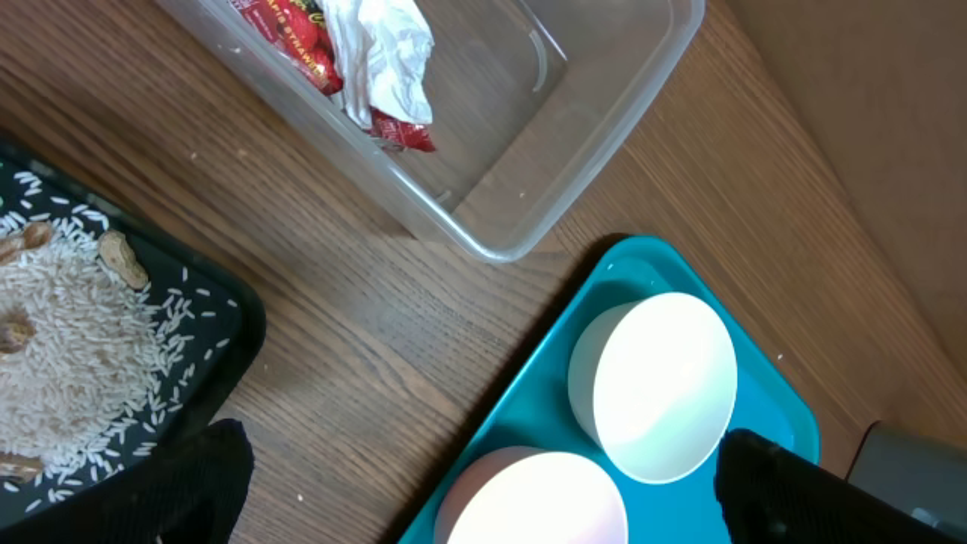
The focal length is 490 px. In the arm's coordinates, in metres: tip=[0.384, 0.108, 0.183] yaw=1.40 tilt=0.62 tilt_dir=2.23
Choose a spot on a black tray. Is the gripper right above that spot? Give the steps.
Black tray: at (236, 324)
Spot straight below the gripper: (330, 331)
Gap right in the picture ≈ -0.046 m
Gap up in the picture ≈ 0.005 m
Picture right, in the arm's axes = (cos(yaw), sin(yaw)) = (cos(1.40), sin(1.40)) = (0.170, 0.985)
Picture up, in the arm's axes = (-sin(yaw), cos(yaw)) = (-0.985, 0.170)
Move = gap right × picture right + gap up × picture up = -0.046 × (0.170, 0.985) + 0.005 × (-0.985, 0.170) = (-0.013, -0.044) m
Target = tip + move = (0.384, 0.108) + (-0.013, -0.044) = (0.371, 0.064) m
Distance to move = √((-0.013)² + (-0.044)²) = 0.046 m
Lined up (within 0.02 m)? 0.046 ≥ 0.02, so no
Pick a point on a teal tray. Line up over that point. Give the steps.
Teal tray: at (642, 269)
Spot straight below the gripper: (330, 331)
Gap right in the picture ≈ 0.214 m
Gap up in the picture ≈ 0.035 m
Picture right, in the arm's axes = (cos(yaw), sin(yaw)) = (cos(1.40), sin(1.40)) = (0.170, 0.985)
Picture up, in the arm's axes = (-sin(yaw), cos(yaw)) = (-0.985, 0.170)
Move = gap right × picture right + gap up × picture up = 0.214 × (0.170, 0.985) + 0.035 × (-0.985, 0.170) = (0.002, 0.217) m
Target = tip + move = (0.384, 0.108) + (0.002, 0.217) = (0.386, 0.325) m
Distance to move = √(0.002² + 0.217²) = 0.217 m
Lined up already (within 0.02 m)? 0.217 ≥ 0.02, so no
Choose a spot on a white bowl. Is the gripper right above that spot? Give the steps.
White bowl: at (653, 375)
Spot straight below the gripper: (330, 331)
Gap right in the picture ≈ 0.216 m
Gap up in the picture ≈ -0.039 m
Picture right, in the arm's axes = (cos(yaw), sin(yaw)) = (cos(1.40), sin(1.40)) = (0.170, 0.985)
Picture up, in the arm's axes = (-sin(yaw), cos(yaw)) = (-0.985, 0.170)
Move = gap right × picture right + gap up × picture up = 0.216 × (0.170, 0.985) + (-0.039) × (-0.985, 0.170) = (0.075, 0.206) m
Target = tip + move = (0.384, 0.108) + (0.075, 0.206) = (0.459, 0.314) m
Distance to move = √(0.075² + 0.206²) = 0.219 m
Lined up (within 0.02 m)? 0.219 ≥ 0.02, so no
